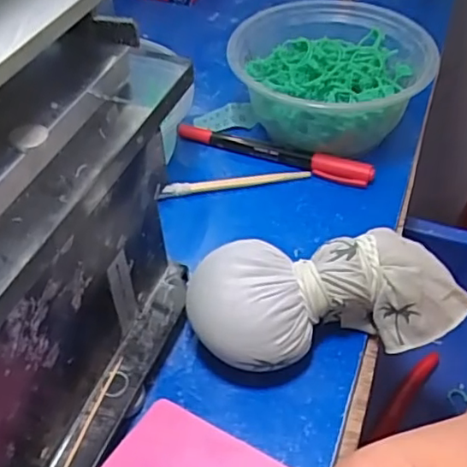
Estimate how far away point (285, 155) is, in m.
0.399
